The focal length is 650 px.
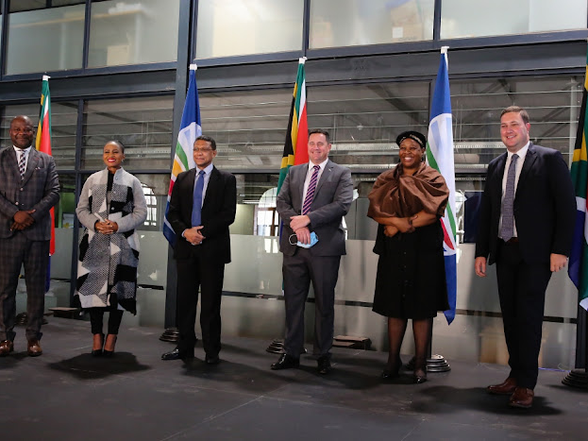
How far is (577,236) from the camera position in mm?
4049

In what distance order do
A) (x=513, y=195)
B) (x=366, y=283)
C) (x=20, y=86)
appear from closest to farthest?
(x=513, y=195)
(x=366, y=283)
(x=20, y=86)

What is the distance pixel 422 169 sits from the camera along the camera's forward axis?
156 inches

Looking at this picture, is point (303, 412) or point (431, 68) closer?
point (303, 412)

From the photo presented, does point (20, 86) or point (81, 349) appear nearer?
point (81, 349)

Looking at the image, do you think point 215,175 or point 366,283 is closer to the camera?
point 215,175

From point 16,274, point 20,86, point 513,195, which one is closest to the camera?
point 513,195

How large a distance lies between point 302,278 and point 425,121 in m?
1.80

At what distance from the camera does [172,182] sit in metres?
5.11

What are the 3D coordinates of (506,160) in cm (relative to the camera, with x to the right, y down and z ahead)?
(123, -35, 374)

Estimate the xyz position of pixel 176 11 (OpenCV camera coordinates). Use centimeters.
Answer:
(-112, -198, 613)

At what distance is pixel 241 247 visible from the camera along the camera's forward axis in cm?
578

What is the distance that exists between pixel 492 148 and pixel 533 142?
305 mm

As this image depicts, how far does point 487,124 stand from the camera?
16.5 ft

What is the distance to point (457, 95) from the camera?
5.10 meters

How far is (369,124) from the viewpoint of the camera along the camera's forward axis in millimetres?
5342

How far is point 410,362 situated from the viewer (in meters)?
4.28

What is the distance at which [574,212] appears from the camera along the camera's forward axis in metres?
3.49

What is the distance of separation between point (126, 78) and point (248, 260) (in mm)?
2164

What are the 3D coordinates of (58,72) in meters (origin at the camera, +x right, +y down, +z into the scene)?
(-2.39, -1.50, 6.54)

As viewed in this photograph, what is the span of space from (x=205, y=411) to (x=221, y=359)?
1383 millimetres

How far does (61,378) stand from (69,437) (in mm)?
1166

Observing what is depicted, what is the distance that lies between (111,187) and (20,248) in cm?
74
